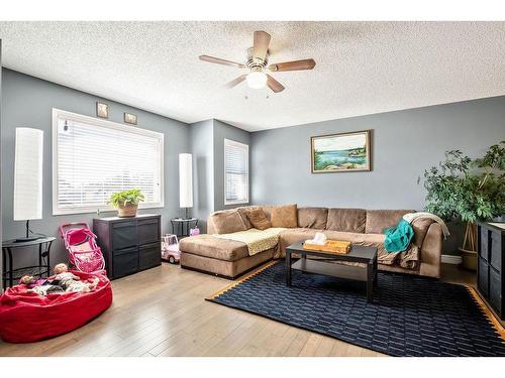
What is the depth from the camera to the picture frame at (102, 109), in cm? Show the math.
Edges: (102, 102), (102, 118)
Actual span across the view ≈ 22.4 cm
Span in pixels = 118 − 102 = 16 px
Focal length ≈ 230 px
Depth = focal length × actual span / span in pixels = 230 × 22.4 / 16 = 322.0 cm
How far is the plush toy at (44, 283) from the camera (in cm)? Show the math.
Edges: (19, 282), (63, 289)
Actual span across the view ≈ 40.3 cm
Span in pixels = √((63 − 19)² + (289 − 282)²) = 45 px
Depth = focal length × actual span / span in pixels = 230 × 40.3 / 45 = 206.0 cm
